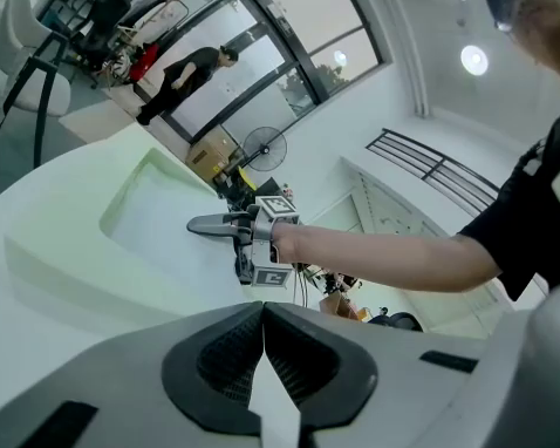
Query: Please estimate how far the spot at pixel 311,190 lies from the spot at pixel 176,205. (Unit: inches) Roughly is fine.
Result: 153 inches
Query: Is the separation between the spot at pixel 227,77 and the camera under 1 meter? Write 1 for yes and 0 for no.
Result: 0
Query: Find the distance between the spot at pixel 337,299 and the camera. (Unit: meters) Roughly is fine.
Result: 0.75 meters
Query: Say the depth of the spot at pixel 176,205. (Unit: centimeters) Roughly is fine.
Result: 28 centimeters
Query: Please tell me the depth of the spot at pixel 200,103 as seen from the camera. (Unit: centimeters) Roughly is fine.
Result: 242 centimeters
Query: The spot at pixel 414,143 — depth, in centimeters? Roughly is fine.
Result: 299 centimeters
